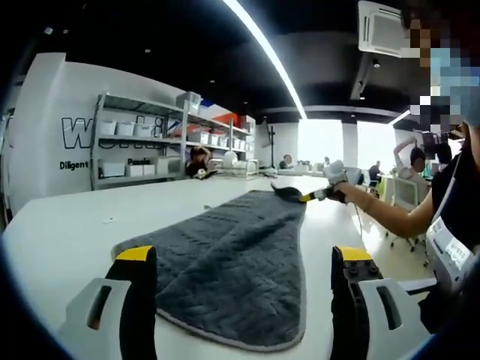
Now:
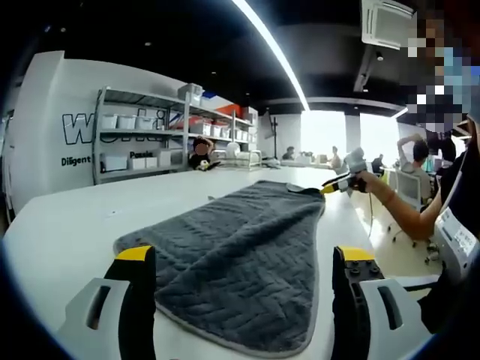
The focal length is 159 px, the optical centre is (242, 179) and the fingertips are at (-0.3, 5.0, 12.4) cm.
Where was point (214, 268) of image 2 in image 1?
[206, 271]
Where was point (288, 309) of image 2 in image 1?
[279, 306]
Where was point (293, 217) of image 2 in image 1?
[276, 224]
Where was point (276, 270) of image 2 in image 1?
[264, 272]
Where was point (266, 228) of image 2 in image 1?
[251, 234]
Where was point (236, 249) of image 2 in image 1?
[225, 254]
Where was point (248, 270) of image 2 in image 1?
[238, 274]
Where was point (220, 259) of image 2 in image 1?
[212, 262]
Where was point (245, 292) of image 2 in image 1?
[237, 293]
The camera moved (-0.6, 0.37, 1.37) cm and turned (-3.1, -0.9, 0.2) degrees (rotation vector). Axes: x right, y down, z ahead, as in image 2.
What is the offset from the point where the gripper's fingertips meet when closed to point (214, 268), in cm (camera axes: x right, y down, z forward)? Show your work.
In image 1: (206, 271)
Lens distortion: too large to triangulate
Depth by eye ≈ 18.0 cm
Right of the camera ≈ -3.7 cm
Down from the camera ≈ 11.5 cm
From the fingertips = (right, down, depth) − fingertips = (-3.7, 11.5, 18.0) − (-0.3, 5.0, 12.4) = (-3.4, 6.5, 5.6) cm
Between the fingers? no
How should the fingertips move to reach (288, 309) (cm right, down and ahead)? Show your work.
In image 1: (279, 306)
Lens distortion: too large to triangulate
Depth by eye ≈ 11.6 cm
Right of the camera ≈ 4.7 cm
Down from the camera ≈ 13.2 cm
From the fingertips = (right, down, depth) − fingertips = (4.7, 13.2, 11.6) − (-0.3, 5.0, 12.4) = (5.0, 8.2, -0.8) cm
Between the fingers? no
